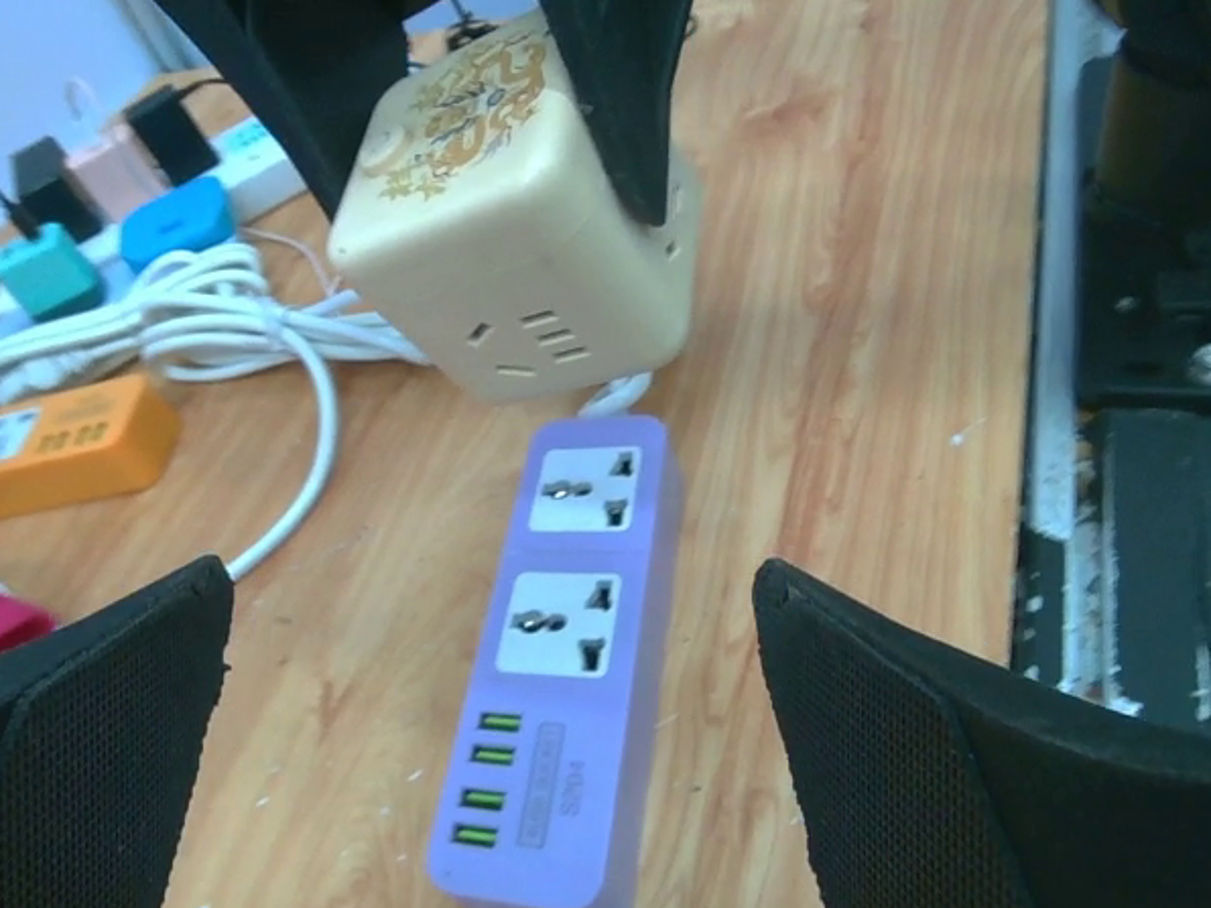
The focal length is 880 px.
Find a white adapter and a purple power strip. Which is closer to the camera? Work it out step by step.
White adapter: at (494, 252), depth ≈ 15.9 cm
Purple power strip: at (535, 825), depth ≈ 22.5 cm
Compare the depths: 15.9 < 22.5
Closer to the camera: white adapter
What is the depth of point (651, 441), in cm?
29.3
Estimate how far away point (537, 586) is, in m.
0.271
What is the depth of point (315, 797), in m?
0.285
